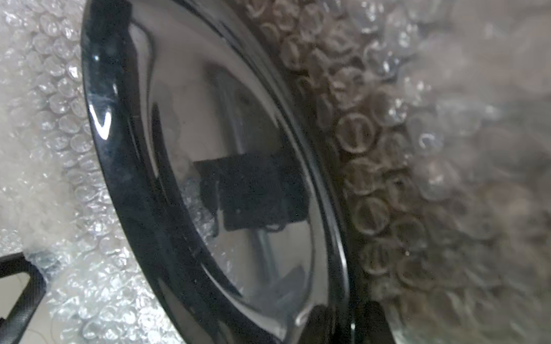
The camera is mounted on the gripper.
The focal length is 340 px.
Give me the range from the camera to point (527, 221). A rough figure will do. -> Estimated at 6 centimeters.
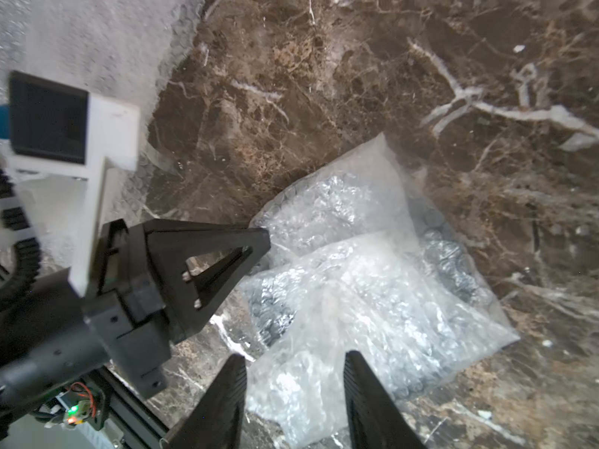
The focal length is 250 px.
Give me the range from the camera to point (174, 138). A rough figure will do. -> Estimated at 23 centimeters.
